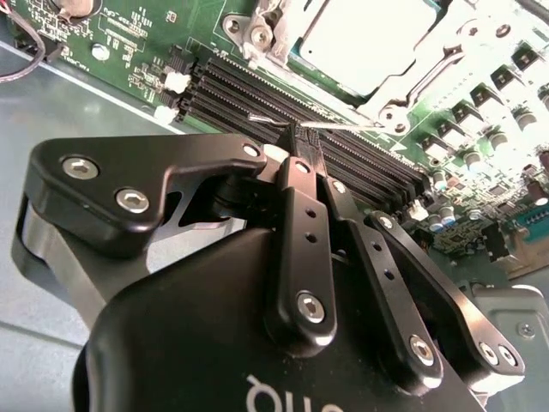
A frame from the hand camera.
Query: Work out how far the thin metal lever rod at pixel (347, 128) is from the camera's viewpoint.
Result: roughly 17.8cm
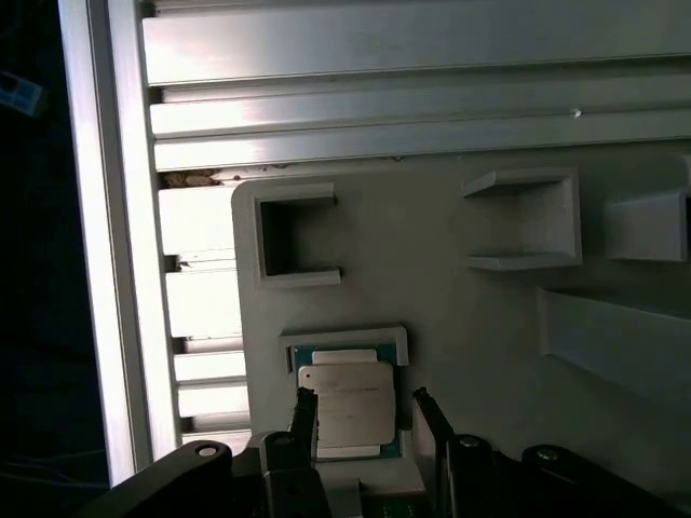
Query: Work out how far the grey holder at pixel (455, 313) is from the camera's viewpoint.
Result: roughly 20.2cm
